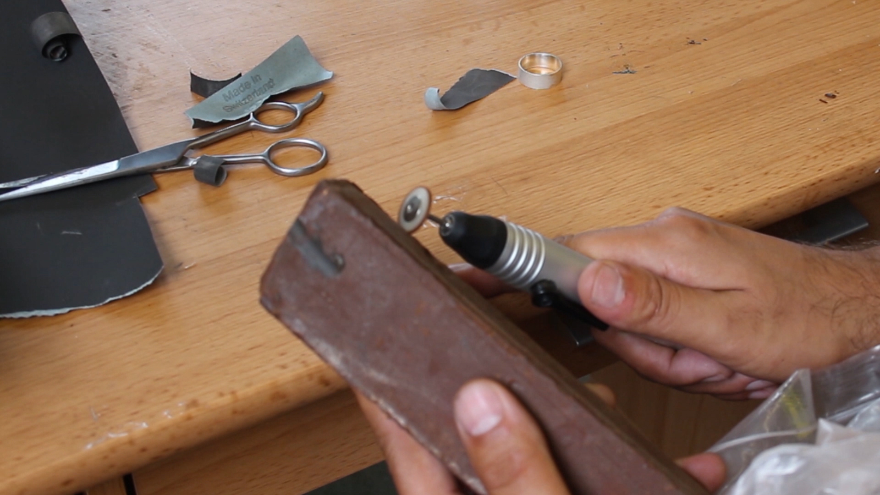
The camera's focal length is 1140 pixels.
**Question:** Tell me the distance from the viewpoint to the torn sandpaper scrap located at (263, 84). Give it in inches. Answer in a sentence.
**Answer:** In camera coordinates, the torn sandpaper scrap located at (263, 84) has a depth of 26.3 inches.

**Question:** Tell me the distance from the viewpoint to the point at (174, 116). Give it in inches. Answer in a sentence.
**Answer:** In camera coordinates, the point at (174, 116) has a depth of 25.6 inches.

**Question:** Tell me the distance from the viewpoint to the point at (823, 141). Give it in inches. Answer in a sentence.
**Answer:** In camera coordinates, the point at (823, 141) has a depth of 25.1 inches.

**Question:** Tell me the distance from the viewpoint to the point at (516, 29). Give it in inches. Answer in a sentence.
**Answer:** In camera coordinates, the point at (516, 29) has a depth of 29.0 inches.

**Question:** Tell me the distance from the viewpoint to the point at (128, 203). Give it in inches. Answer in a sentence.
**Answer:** In camera coordinates, the point at (128, 203) has a depth of 23.2 inches.

